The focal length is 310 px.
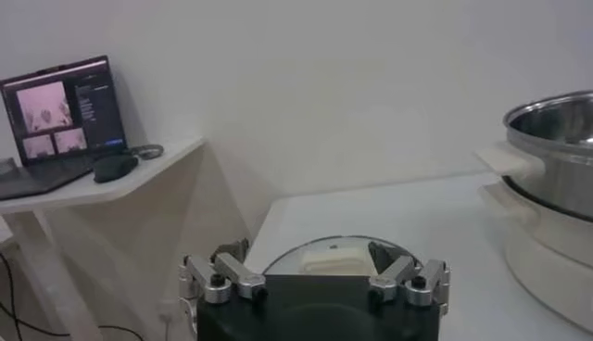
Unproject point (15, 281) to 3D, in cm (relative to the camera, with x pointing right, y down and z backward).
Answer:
(-104.4, 40.3, -111.7)

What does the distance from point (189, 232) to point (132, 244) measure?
0.23 metres

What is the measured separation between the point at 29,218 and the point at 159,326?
0.60m

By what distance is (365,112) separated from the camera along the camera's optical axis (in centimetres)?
74.9

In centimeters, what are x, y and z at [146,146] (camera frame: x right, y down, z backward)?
(-37.1, -6.2, -74.6)

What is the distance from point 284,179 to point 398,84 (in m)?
0.38

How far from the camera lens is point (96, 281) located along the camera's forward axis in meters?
1.15

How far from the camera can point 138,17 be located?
76.8cm

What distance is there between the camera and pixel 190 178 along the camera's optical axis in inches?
35.61

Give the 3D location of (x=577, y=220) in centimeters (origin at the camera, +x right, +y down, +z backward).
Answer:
(27.0, 4.6, -29.1)

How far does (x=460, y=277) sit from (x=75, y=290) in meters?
1.29

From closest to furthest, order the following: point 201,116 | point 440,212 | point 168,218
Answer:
point 440,212 < point 201,116 < point 168,218

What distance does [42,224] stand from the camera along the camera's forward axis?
3.588ft

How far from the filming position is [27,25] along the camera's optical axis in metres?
0.83

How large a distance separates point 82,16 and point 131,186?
1.813 ft

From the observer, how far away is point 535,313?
1.242ft

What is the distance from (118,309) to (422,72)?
134.0 centimetres

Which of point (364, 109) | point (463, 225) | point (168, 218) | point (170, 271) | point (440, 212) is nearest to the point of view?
point (463, 225)

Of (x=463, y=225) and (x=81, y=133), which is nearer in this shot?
(x=463, y=225)

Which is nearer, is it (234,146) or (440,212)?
(440,212)

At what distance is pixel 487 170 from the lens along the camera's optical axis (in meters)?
0.73

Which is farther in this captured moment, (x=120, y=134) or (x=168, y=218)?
(x=168, y=218)

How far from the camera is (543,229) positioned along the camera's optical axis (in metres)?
0.34
